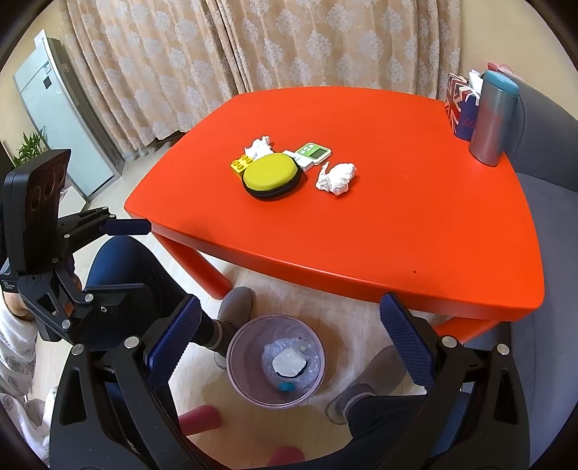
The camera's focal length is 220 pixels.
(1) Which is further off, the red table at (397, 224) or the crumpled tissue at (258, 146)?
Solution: The crumpled tissue.
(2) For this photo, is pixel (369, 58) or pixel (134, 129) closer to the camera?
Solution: Pixel (369, 58).
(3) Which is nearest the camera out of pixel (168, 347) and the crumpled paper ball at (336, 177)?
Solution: Pixel (168, 347).
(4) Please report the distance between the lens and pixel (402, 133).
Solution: 32.7 cm.
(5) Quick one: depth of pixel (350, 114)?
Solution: 39.2 cm.
